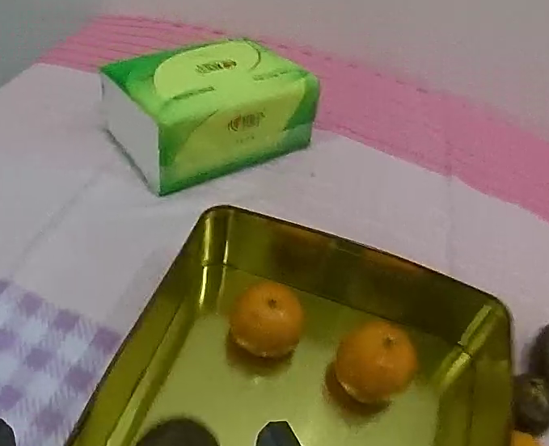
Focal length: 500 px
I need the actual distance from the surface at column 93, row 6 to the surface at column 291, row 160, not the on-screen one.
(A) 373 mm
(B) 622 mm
(A)
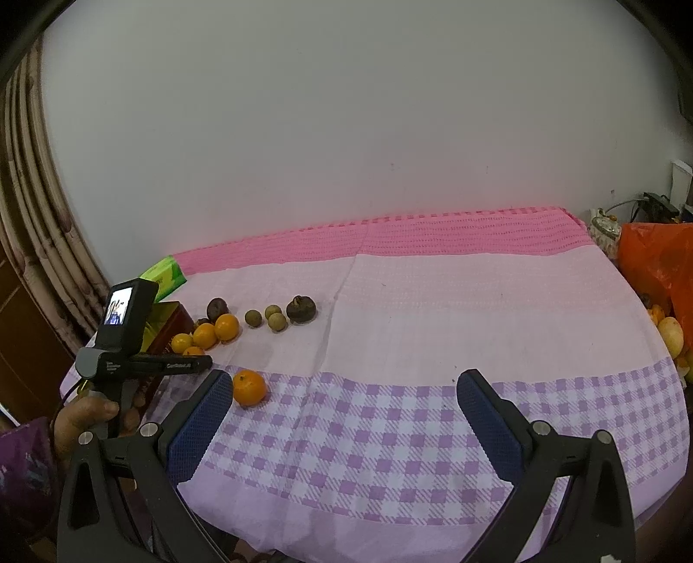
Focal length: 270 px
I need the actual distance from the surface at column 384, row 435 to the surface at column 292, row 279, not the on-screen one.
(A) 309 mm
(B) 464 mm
(A)
